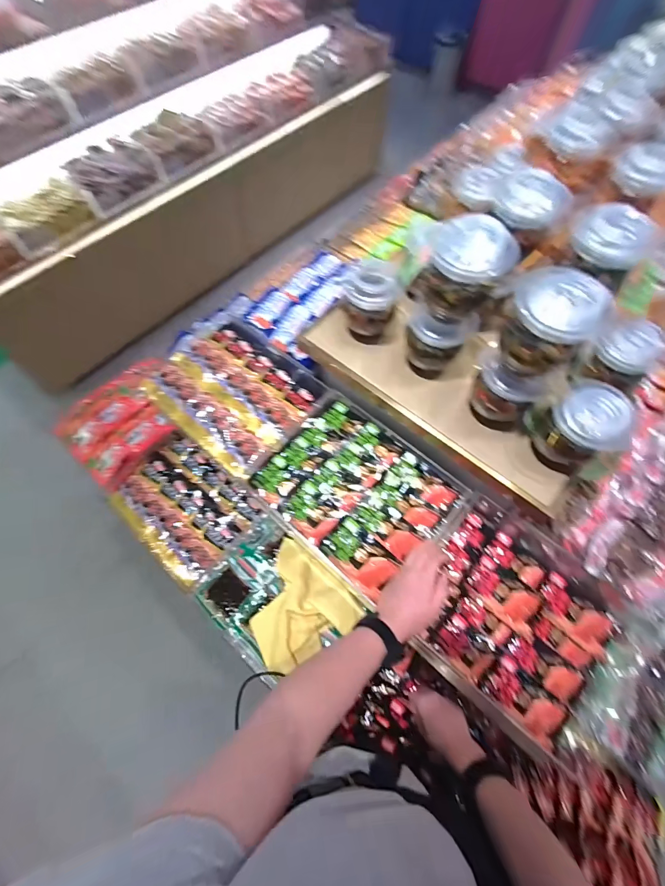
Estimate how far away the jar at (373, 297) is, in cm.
57.0
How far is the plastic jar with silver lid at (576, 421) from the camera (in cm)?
45.9
